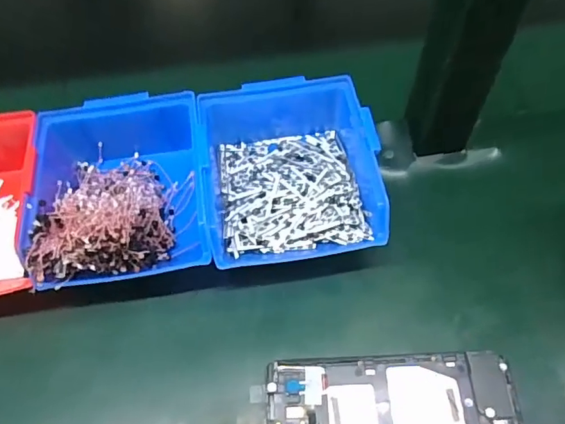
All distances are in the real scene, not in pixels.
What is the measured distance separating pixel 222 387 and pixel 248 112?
8.87 inches

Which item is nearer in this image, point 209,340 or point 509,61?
point 209,340

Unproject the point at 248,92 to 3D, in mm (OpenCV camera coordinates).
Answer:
(-26, -92, 369)

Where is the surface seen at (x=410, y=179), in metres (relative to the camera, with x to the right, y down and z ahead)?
(0.105, -0.027, 0.398)

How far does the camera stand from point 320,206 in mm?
366

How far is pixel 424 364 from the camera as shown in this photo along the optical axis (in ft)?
1.00

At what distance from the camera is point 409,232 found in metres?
0.37

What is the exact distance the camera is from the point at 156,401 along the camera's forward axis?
1.067ft

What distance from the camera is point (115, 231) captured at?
323mm

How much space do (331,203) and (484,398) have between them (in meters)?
0.17

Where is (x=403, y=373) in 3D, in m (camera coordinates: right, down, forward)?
(0.076, 0.101, 0.301)

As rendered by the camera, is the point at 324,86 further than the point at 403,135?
No

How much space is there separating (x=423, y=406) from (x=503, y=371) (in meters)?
0.05

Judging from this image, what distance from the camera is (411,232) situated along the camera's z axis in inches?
14.70

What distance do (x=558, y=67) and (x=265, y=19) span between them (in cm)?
70.4

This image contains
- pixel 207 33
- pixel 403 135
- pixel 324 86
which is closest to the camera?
pixel 324 86

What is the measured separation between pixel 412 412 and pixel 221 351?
0.435 ft

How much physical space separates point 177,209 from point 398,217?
176 mm

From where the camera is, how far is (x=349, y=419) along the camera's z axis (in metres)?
0.29

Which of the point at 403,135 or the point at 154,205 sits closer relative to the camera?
the point at 154,205

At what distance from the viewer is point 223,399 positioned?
32.5cm

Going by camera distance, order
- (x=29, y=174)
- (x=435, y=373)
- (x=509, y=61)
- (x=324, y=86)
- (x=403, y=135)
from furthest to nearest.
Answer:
(x=509, y=61) → (x=403, y=135) → (x=324, y=86) → (x=29, y=174) → (x=435, y=373)

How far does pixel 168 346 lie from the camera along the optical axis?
341 millimetres
